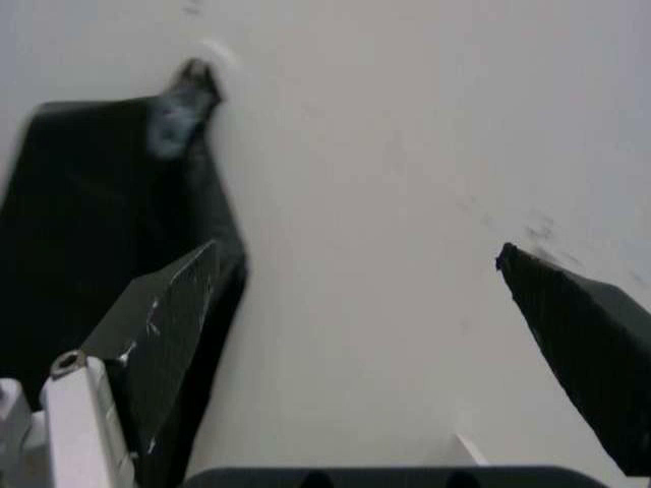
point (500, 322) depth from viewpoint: 489 millimetres
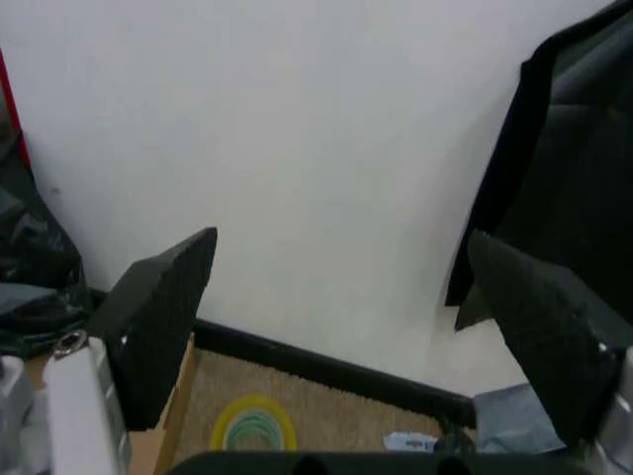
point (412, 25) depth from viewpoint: 347 millimetres
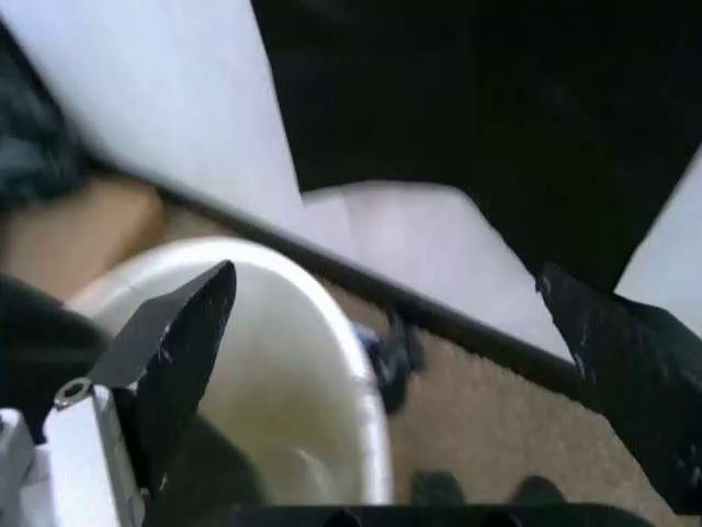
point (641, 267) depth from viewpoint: 300 millimetres
